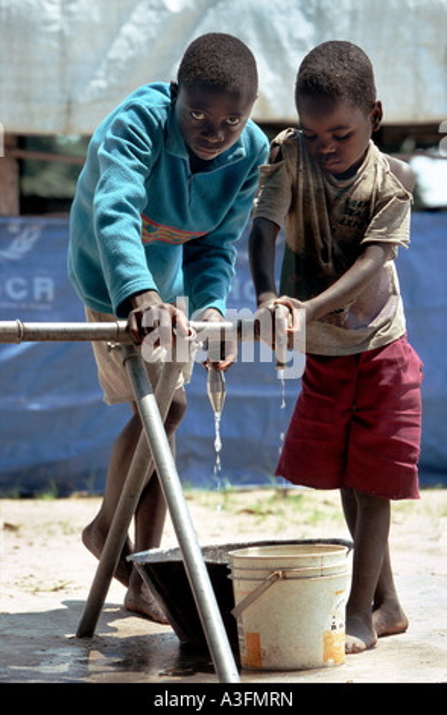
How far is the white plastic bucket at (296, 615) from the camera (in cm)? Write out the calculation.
Edges: (288, 545), (288, 670)
Actual size ≈ 29.7 cm
Size in the image = 670 - 545 = 125 px
Focal length ≈ 2200 px
Distance = focal length · actual size / size in the image = 2200 · 29.7 / 125 = 522.7 cm
